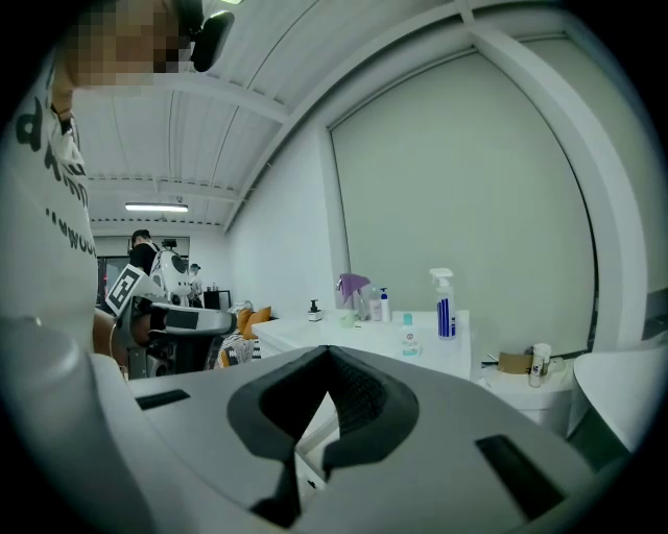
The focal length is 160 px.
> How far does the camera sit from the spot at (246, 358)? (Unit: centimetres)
~109.7 centimetres
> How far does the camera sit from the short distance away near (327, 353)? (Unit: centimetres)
~10.2 centimetres
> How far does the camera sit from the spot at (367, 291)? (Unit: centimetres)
~82.8 centimetres
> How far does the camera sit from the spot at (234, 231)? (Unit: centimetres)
~339.7 centimetres
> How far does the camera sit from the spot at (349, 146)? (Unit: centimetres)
~117.7 centimetres
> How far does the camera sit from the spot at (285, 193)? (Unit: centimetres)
~160.0 centimetres
